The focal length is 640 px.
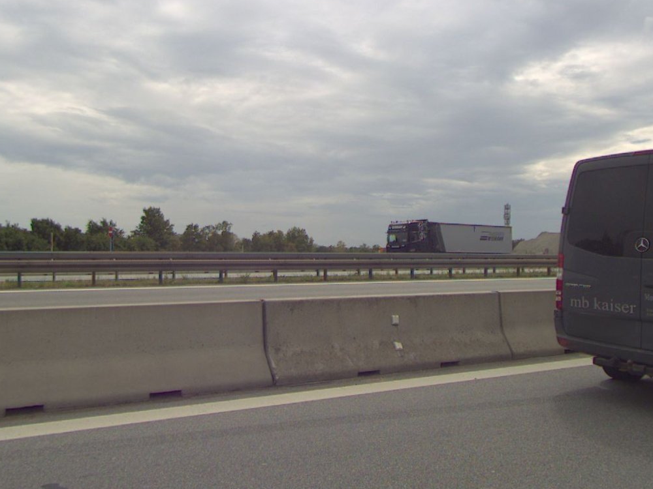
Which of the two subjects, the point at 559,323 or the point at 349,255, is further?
the point at 349,255

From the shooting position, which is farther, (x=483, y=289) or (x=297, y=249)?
(x=297, y=249)

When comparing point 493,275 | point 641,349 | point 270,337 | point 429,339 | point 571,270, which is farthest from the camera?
point 429,339

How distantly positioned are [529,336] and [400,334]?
7.03 ft

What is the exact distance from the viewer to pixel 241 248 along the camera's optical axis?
20.4m

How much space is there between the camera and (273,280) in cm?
1961

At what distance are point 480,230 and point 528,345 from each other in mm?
1111

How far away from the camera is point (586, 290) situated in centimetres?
524

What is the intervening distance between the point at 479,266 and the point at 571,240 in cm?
98

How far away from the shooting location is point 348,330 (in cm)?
720

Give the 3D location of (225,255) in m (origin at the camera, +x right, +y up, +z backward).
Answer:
(-3.15, -0.35, -19.73)

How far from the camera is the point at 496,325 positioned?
5985 millimetres

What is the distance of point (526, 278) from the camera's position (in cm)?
578

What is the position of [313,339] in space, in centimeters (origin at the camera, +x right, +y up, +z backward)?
(-15, -97, -688)

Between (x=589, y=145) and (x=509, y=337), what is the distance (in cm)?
180

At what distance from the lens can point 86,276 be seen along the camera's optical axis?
19620 mm

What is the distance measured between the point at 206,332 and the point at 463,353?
10.8 ft

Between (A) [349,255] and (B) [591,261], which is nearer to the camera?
(B) [591,261]

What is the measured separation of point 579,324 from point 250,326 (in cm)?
302

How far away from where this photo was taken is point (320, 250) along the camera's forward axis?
22180 mm

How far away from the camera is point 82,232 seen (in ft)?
201

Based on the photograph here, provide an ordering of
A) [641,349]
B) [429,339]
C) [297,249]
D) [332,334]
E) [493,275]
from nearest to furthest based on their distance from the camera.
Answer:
1. [641,349]
2. [493,275]
3. [332,334]
4. [429,339]
5. [297,249]

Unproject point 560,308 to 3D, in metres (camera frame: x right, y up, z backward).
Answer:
(1.88, -0.49, -5.47)
